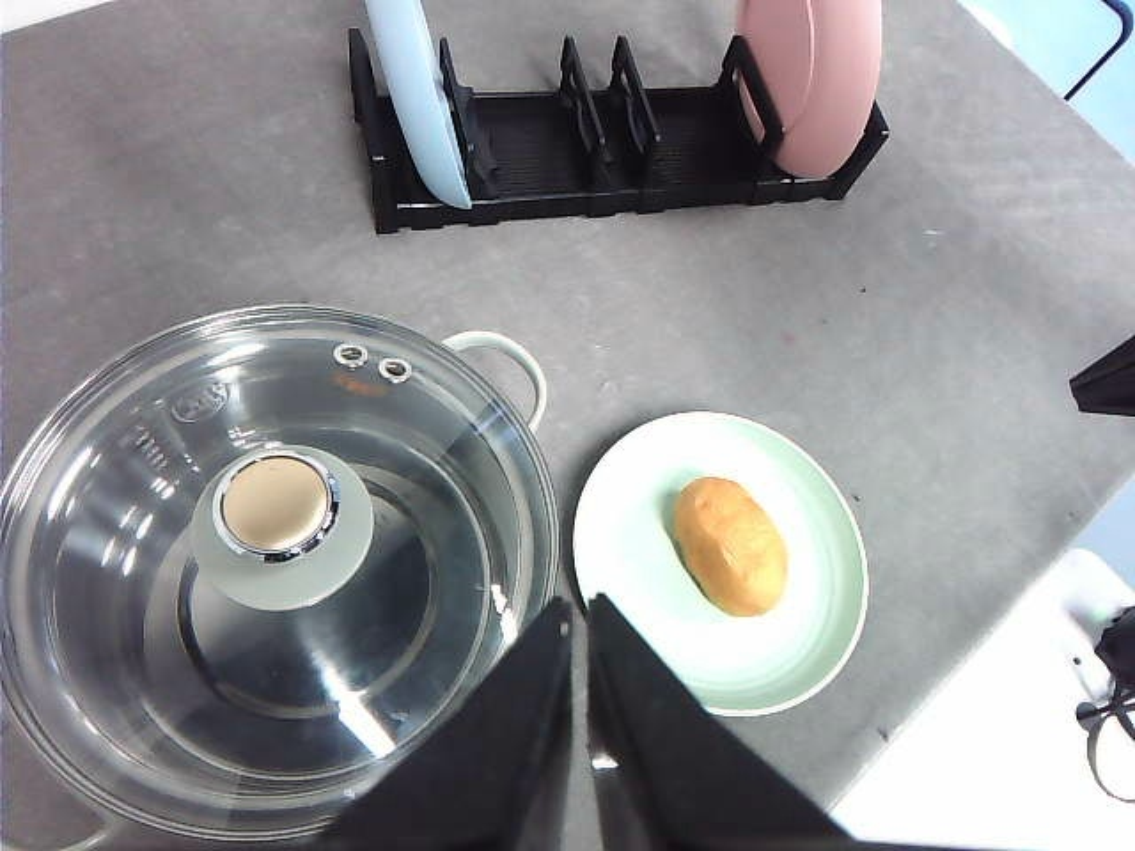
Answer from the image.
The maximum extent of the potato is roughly 9.7 cm.
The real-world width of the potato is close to 6.6 cm.
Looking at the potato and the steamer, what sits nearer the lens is the steamer.
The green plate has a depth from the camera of 55.1 cm.
